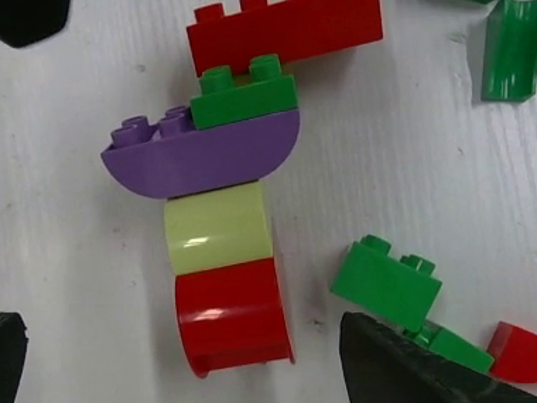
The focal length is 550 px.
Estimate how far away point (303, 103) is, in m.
0.218
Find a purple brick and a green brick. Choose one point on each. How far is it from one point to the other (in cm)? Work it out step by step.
Purple brick: pixel (164, 160), depth ≈ 17.3 cm
Green brick: pixel (397, 290), depth ≈ 18.3 cm
Gap in the image plane ≈ 8.7 cm
Depth gap = 18.3 - 17.3 = 1.0 cm
Straight-line distance = √(gap in the image plane² + depth gap²) = √(8.7² + 1.0²) = 8.8 cm
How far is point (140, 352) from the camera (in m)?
0.232
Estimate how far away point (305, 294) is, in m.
0.218
